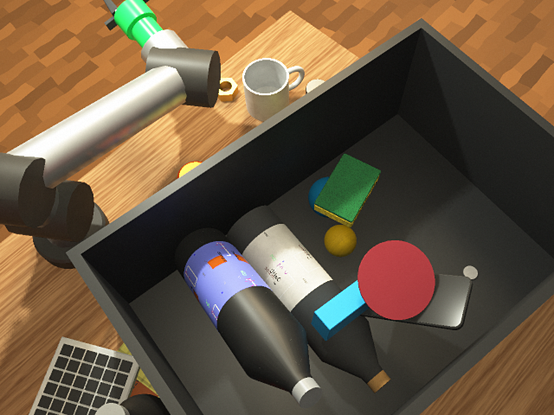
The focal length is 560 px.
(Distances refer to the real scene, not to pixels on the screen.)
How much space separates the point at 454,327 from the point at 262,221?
309mm

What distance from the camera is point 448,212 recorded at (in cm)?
92.6

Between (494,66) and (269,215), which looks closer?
(269,215)

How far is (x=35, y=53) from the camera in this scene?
206.7cm

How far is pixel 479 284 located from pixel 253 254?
0.358 m

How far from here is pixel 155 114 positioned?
2.706ft

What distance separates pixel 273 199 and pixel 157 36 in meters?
0.320

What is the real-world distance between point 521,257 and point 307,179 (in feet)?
1.207

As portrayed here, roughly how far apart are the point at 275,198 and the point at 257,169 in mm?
133

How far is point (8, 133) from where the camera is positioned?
1.913 metres

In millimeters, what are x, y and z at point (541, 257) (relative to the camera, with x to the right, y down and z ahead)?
(421, 79, 886)

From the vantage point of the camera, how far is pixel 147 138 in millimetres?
1013

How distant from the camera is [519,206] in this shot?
2.876ft

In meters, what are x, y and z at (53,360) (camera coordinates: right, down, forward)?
(-0.332, 0.228, 0.827)

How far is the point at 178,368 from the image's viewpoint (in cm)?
82.9

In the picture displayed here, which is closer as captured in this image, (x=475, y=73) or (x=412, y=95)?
(x=475, y=73)

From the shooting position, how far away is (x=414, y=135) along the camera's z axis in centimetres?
99.4

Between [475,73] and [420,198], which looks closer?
[475,73]

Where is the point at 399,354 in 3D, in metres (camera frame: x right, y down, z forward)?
(0.182, 0.218, 0.828)

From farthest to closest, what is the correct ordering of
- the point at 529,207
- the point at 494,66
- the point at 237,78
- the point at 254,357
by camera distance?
the point at 494,66
the point at 237,78
the point at 529,207
the point at 254,357

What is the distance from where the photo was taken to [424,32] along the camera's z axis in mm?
820

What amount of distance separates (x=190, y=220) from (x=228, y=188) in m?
0.073

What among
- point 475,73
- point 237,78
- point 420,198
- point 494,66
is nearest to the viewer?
point 475,73
